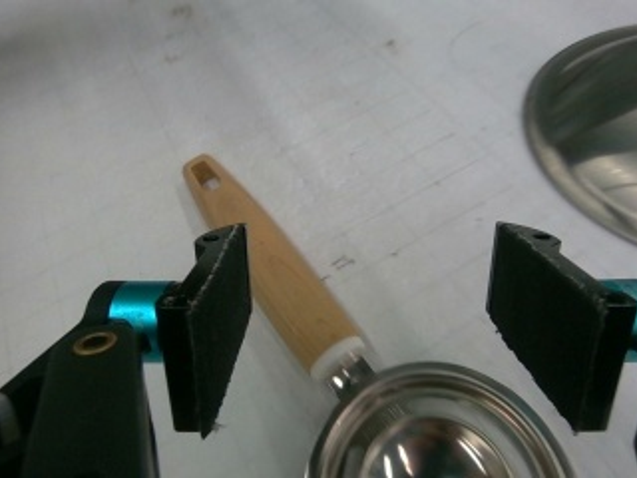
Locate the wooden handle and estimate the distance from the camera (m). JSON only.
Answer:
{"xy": [273, 269], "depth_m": 0.154}

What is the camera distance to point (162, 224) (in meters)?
0.201

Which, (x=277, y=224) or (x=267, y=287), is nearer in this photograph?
(x=267, y=287)

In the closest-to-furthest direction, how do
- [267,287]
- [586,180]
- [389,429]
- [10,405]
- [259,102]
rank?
1. [10,405]
2. [389,429]
3. [267,287]
4. [586,180]
5. [259,102]

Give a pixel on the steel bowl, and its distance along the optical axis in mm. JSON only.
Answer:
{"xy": [432, 427], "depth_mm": 125}

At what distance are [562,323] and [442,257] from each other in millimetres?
95

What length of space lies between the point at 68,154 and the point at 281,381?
182mm

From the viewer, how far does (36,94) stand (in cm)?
27.9

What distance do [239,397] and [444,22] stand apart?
0.234 meters

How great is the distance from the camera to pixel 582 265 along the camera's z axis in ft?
0.515

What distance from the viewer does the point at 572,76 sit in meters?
0.208

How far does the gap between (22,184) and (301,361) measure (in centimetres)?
19.2

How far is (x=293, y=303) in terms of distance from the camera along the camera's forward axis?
0.481 ft

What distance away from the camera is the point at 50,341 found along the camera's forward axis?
0.576ft

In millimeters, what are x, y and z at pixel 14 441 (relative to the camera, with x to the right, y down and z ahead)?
(-44, 29, 63)

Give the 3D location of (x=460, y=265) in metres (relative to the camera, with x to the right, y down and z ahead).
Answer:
(0.055, 0.010, 0.165)

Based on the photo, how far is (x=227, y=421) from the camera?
0.147m

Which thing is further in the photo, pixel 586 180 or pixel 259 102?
pixel 259 102

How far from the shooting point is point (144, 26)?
304 mm
